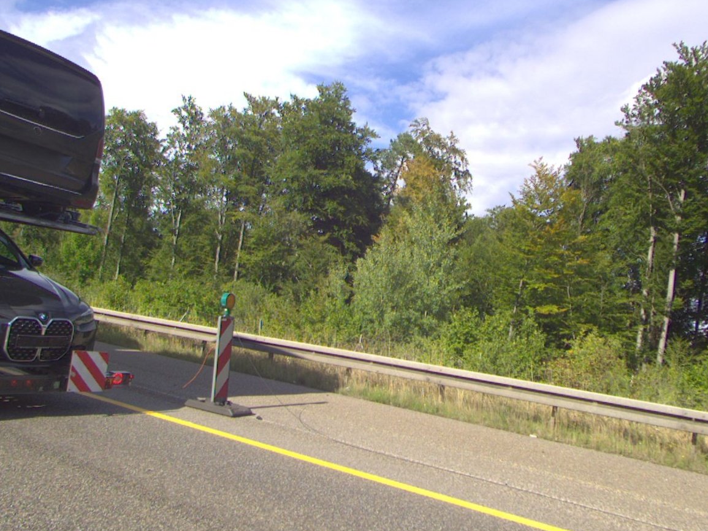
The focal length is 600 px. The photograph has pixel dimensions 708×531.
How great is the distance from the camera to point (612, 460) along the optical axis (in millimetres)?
7635

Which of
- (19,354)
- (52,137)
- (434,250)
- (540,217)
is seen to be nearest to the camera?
(19,354)

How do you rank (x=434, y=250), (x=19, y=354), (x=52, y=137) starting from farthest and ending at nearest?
(x=434, y=250) → (x=52, y=137) → (x=19, y=354)

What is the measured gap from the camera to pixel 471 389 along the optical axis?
9.99 meters

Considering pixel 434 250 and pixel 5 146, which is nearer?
pixel 5 146

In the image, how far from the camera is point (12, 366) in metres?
5.76

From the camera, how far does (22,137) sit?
6333mm

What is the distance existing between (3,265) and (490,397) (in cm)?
808

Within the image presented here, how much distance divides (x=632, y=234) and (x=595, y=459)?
49525mm

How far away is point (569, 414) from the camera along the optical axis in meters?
9.95

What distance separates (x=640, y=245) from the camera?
172ft

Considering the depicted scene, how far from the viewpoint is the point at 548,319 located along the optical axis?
40.9 meters

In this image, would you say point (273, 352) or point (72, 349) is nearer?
point (72, 349)

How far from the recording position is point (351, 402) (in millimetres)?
9923

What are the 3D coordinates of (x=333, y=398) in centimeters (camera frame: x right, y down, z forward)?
(-34, 218, 1019)

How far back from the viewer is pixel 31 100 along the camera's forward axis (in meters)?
6.21

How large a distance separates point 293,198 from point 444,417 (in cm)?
5155

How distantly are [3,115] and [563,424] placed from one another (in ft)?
27.8

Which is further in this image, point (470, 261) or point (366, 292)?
point (470, 261)

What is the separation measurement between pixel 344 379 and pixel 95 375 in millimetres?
5903

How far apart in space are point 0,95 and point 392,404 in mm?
7008

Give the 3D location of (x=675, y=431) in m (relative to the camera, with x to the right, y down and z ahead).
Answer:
(5.04, 2.50, 9.21)

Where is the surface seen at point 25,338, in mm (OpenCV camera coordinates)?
(-3123, 677, 5790)
